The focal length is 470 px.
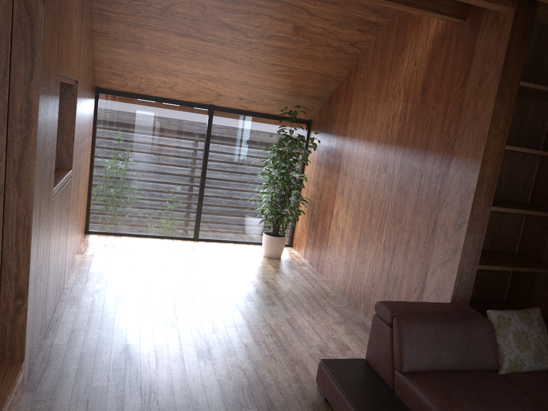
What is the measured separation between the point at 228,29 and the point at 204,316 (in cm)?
242

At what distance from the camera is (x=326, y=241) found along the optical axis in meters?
4.89

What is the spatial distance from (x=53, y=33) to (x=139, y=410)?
1.86 meters

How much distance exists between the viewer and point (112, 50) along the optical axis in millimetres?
4323

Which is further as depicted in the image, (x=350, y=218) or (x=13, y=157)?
(x=350, y=218)

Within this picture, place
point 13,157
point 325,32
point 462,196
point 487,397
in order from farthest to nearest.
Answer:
point 325,32
point 462,196
point 487,397
point 13,157

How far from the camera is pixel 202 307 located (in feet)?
12.0

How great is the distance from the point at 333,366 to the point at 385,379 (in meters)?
0.29

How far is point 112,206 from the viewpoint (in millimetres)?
5179

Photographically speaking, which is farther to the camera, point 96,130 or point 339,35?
point 96,130

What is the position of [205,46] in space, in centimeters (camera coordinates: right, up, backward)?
(-69, 147, -431)

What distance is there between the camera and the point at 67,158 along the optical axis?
3.46 metres

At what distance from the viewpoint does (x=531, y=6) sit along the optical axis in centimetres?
270

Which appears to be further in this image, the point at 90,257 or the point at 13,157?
the point at 90,257

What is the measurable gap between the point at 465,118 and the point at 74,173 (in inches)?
112

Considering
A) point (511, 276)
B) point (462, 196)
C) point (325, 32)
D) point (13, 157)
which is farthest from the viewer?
point (325, 32)

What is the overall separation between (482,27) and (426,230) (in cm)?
134

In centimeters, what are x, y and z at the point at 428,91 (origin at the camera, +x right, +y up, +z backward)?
(105, 84, -340)

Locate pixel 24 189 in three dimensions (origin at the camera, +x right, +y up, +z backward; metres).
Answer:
(-1.16, 0.08, -2.13)

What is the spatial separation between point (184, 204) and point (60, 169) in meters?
2.05

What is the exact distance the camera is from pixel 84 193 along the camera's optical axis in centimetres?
468

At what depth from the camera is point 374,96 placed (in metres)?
4.17

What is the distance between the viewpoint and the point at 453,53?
3.17 metres
